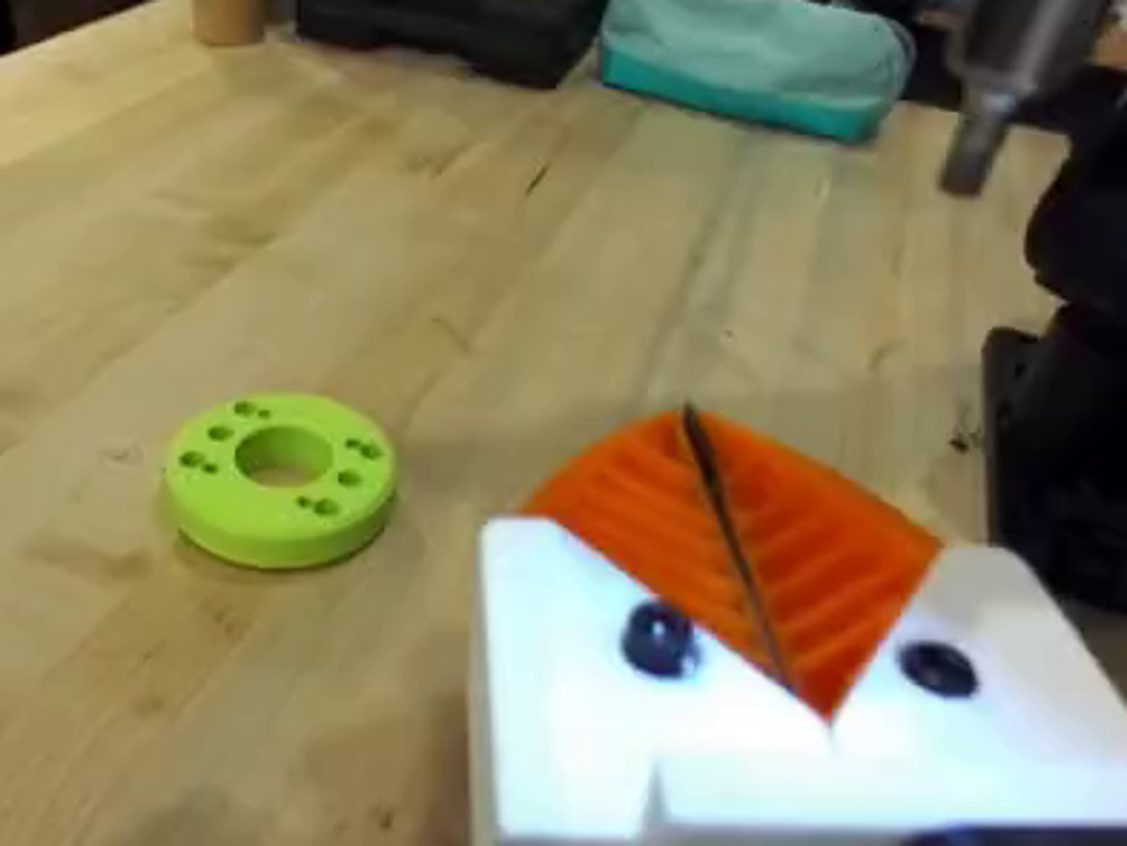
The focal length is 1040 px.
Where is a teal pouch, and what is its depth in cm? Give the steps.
Pixel: (758, 47)
Edge pixels: (604, 19), (905, 89)
Size in pixels = √((905 − 604)² + (89 − 19)²) = 309 px
Actual size ≈ 25.9 cm
Depth = focal length × actual size ÷ size in pixels = 1040 × 25.9 ÷ 309 = 87.2 cm
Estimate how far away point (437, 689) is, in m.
0.383
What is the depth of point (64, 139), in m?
0.749
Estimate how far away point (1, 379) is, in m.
0.510
